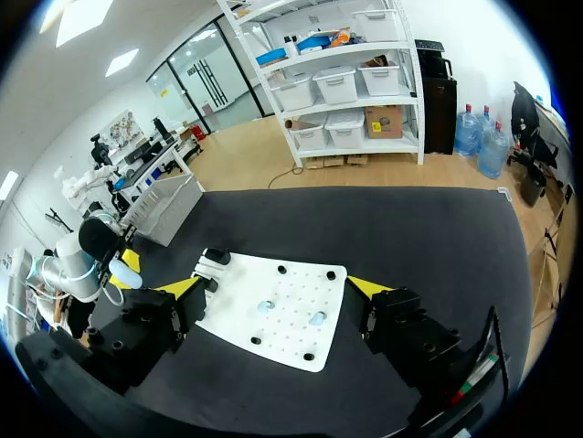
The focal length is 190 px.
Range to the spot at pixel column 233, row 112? The spot at pixel column 233, row 112 sits about 3.44 meters away.
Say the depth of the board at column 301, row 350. Somewhere near 0.21 meters.
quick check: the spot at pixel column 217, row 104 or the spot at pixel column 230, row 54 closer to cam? It's the spot at pixel column 230, row 54.
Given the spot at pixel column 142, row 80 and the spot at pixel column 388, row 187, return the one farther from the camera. It would be the spot at pixel column 142, row 80.
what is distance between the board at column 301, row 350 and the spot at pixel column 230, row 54 Straight line: 3.89 meters.
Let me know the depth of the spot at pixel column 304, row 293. Approximately 0.27 meters.
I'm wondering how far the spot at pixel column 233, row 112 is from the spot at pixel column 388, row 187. Approximately 4.00 meters.
